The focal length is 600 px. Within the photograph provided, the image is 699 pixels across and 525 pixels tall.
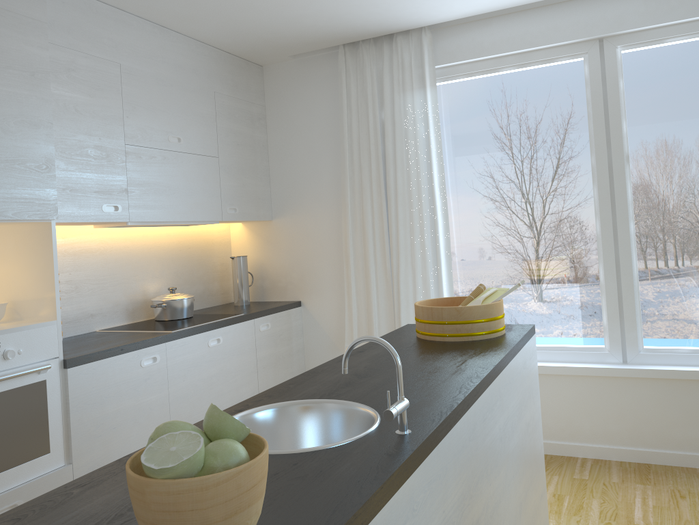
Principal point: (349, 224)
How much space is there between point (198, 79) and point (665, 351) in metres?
3.24

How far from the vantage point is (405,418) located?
4.43 ft

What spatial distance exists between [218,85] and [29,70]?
1589 mm

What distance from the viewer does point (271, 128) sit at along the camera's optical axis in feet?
14.7

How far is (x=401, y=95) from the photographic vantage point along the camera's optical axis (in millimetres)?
3971

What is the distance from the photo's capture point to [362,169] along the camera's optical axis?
410 cm

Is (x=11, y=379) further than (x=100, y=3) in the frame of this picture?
No

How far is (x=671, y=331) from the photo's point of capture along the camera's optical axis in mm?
3455

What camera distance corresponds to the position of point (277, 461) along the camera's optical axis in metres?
1.23

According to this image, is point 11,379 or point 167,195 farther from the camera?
point 167,195

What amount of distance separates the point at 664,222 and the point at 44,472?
3.37 m

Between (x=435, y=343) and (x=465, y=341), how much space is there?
122 millimetres

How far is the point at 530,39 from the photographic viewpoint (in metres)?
3.68

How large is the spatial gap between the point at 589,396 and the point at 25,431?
116 inches

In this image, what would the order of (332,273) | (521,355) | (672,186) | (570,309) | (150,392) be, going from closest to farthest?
(521,355) → (150,392) → (672,186) → (570,309) → (332,273)

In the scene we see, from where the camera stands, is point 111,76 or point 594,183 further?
point 594,183

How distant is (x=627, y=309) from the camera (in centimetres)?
352

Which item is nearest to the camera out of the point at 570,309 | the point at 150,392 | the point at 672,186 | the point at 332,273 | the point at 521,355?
the point at 521,355

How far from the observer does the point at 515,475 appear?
2110mm

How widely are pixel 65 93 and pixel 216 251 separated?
5.97 feet

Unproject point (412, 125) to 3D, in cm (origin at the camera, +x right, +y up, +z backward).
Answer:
(41, 64, -393)

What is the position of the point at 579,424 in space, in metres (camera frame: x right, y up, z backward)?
(1.37, -1.19, -3.58)

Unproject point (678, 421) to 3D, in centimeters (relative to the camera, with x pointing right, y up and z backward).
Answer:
(183, -110, -336)
